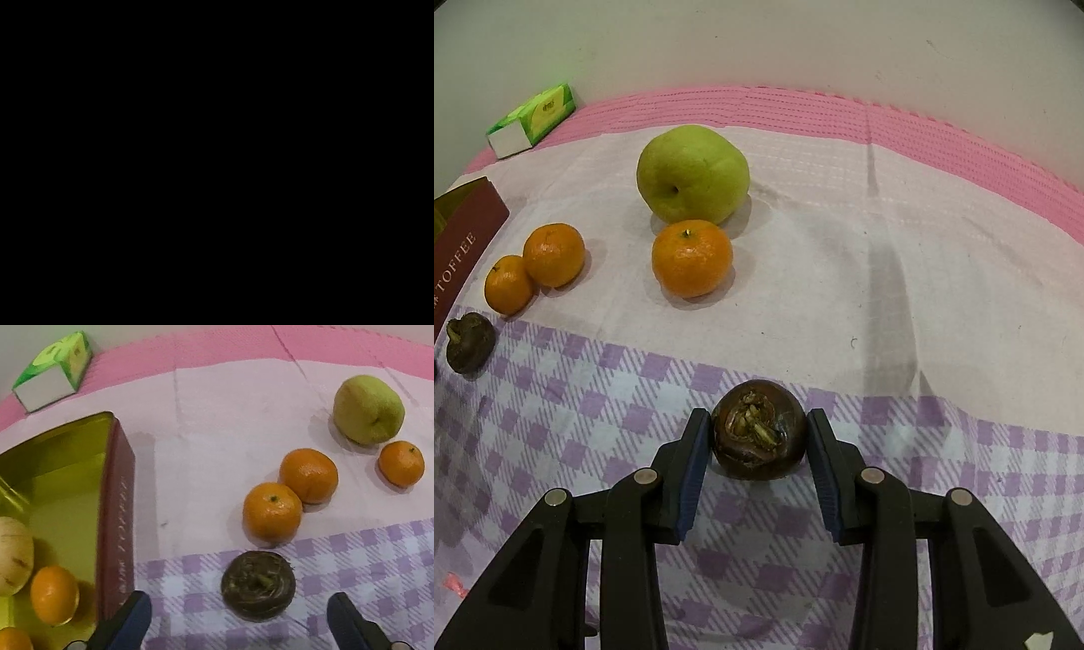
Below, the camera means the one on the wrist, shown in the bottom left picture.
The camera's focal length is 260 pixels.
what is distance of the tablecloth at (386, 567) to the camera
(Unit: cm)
16.4
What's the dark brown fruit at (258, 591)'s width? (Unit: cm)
4.2
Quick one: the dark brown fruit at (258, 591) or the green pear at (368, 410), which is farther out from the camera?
green pear
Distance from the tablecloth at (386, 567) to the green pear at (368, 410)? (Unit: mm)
123
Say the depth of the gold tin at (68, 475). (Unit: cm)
21.2
